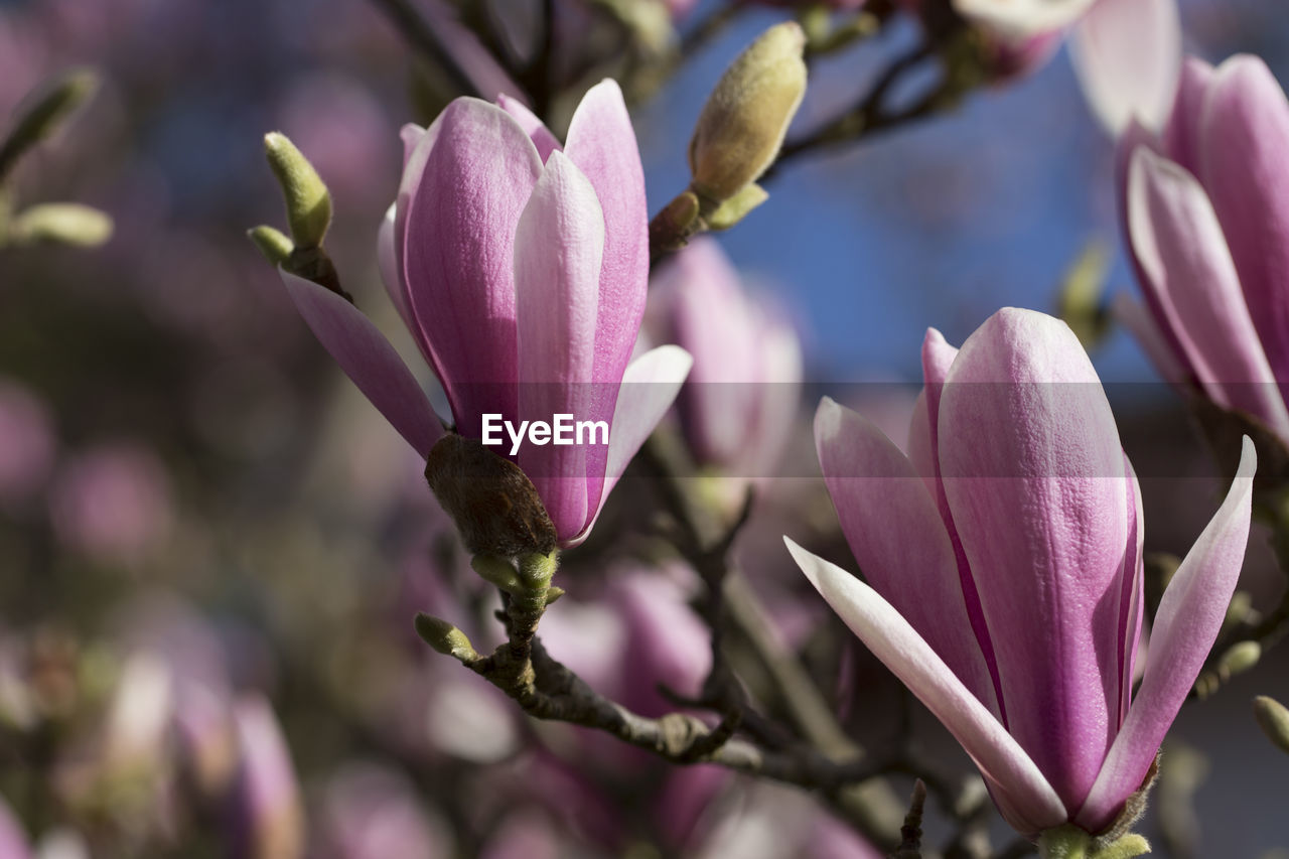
- width of the pink magnolia flower at x=1023, y=572 in scene (centimeters): 8
- the pink petal at x=1039, y=533 vs the brown bud husk at x=749, y=114 bigger: pink petal
- the pink magnolia flower at x=1023, y=572 depth estimate (centimeters): 27
- the brown bud husk at x=749, y=114 to the pink magnolia flower at x=1023, y=572 dist (centimeters): 9
